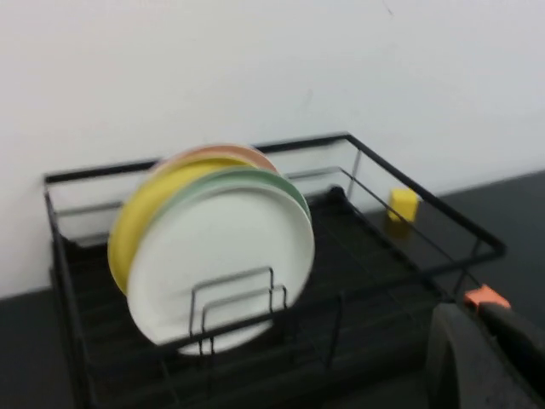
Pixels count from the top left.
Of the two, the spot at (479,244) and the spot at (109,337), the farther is the spot at (479,244).
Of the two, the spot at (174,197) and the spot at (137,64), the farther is the spot at (137,64).
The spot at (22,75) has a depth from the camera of 21 inches.
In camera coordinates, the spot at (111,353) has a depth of 21 inches.
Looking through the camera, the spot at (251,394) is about 20 inches away.
